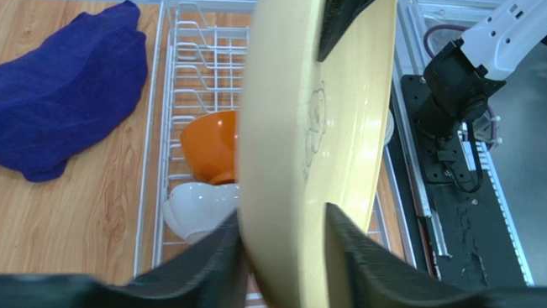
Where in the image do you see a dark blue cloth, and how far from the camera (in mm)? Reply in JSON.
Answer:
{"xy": [59, 90], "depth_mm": 532}

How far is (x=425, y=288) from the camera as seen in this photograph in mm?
66

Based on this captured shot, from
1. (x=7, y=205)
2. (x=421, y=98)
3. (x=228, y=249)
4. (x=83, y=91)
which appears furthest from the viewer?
(x=421, y=98)

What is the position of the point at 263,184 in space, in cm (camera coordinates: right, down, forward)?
(-0.3, 0.8, 10.0)

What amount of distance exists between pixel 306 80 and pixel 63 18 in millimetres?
662

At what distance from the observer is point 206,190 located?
0.343 m

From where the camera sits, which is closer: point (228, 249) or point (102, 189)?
point (228, 249)

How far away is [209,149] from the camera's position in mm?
349

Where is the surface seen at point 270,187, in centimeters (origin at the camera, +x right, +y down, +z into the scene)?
(-0.1, 0.9, 10.0)

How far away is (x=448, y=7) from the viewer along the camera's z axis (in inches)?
28.44

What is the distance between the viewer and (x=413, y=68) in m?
0.622

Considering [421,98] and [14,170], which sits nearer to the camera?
[14,170]

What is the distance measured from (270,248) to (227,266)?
0.063 feet

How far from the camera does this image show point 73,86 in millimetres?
536

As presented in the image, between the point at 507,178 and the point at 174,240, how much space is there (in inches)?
19.05

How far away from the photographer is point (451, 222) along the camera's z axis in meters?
0.477

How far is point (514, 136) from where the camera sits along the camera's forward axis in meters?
0.566

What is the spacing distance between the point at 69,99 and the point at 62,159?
0.104 meters
